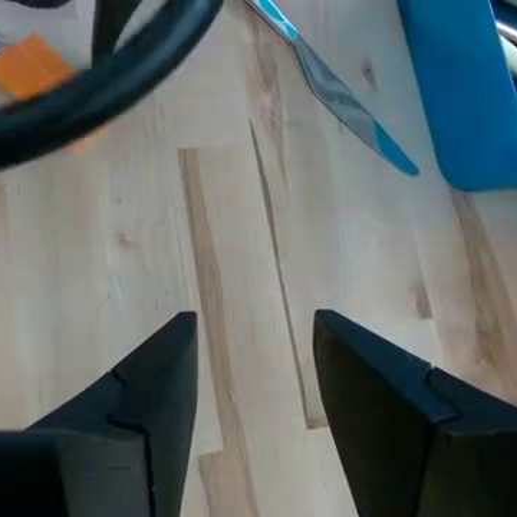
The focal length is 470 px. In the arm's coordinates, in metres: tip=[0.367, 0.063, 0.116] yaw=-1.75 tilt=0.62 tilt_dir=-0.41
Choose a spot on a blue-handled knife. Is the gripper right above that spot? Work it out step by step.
Blue-handled knife: pixel (329, 88)
Spot straight below the gripper: (200, 354)
Error right in the picture: about 0.076 m
Error up in the picture: about 0.158 m
Picture right, in the arm's axes = (cos(yaw), sin(yaw)) = (cos(-1.75), sin(-1.75)) = (-0.178, -0.984)
Picture up, in the arm's axes = (-sin(yaw), cos(yaw)) = (0.984, -0.178)
Move = error right * picture right + error up * picture up = 0.076 * (-0.178, -0.984) + 0.158 * (0.984, -0.178) = (0.142, -0.103) m
Target = tip + move = (0.367, 0.063) + (0.142, -0.103) = (0.509, -0.040) m
Length of the move = sqrt(0.142^2 + (-0.103)^2) = 0.175 m
Lined up (within 0.02 m)? 0.175 >= 0.02, so no
